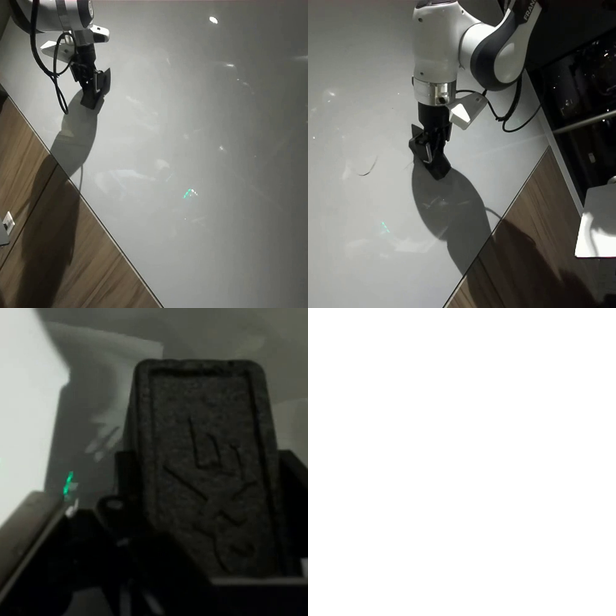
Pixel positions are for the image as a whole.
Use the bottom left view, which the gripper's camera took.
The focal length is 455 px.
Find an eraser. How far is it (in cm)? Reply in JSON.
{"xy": [206, 414], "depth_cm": 15.7}
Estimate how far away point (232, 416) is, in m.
0.16
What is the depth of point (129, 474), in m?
0.14
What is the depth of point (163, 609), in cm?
8.0
